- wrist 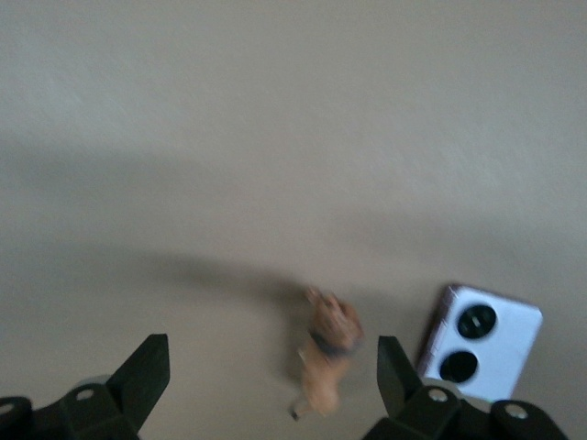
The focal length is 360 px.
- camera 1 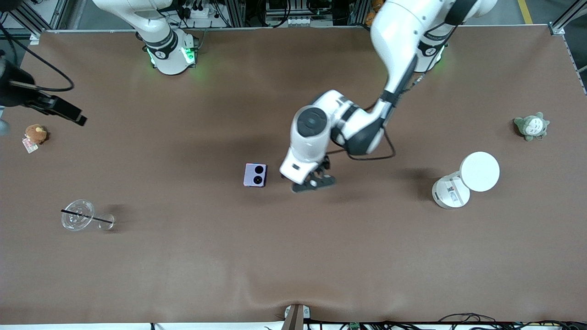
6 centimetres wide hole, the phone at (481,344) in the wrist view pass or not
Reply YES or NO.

NO

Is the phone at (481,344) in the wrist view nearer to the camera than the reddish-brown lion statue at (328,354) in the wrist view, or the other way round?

reddish-brown lion statue

